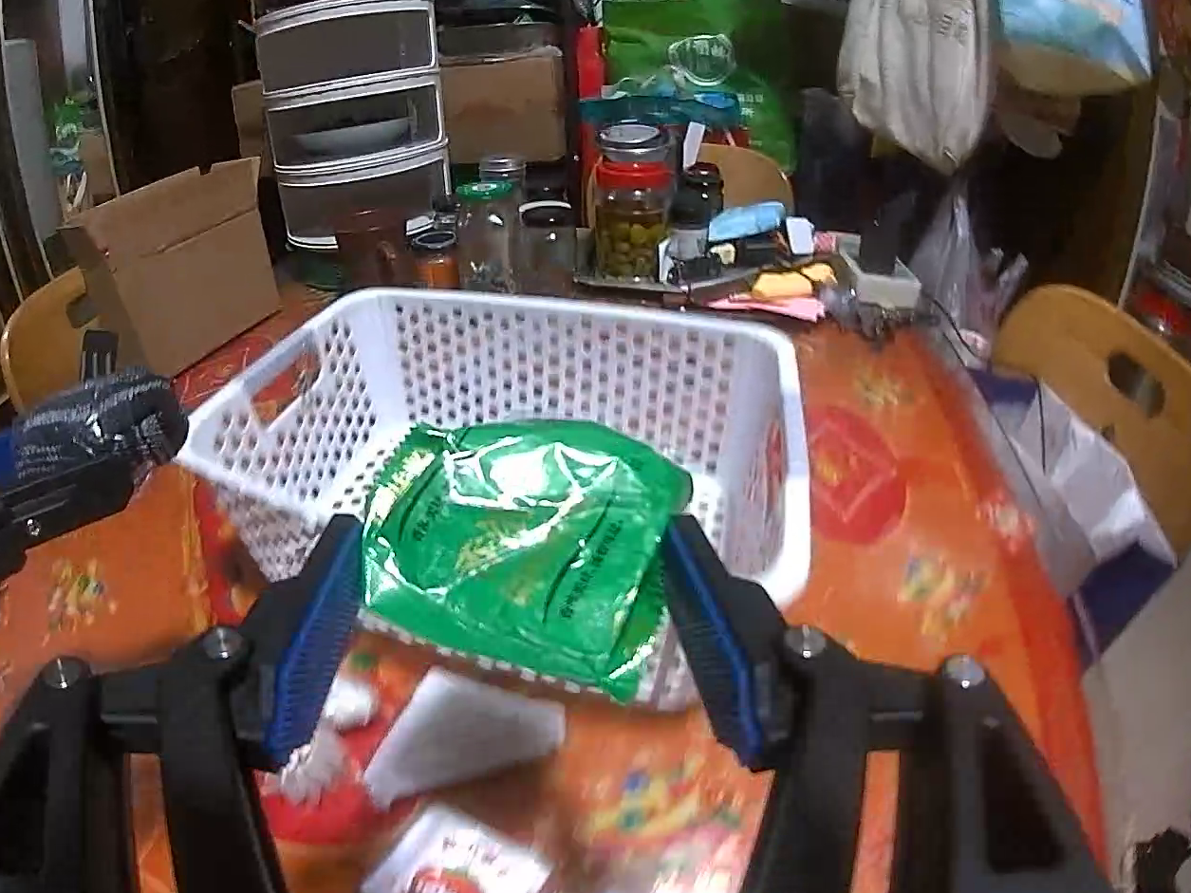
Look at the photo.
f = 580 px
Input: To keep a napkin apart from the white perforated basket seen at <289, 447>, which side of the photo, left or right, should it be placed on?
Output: right
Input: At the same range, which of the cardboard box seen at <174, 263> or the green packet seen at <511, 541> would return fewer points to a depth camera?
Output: the green packet
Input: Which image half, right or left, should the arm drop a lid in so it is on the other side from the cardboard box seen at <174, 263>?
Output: right
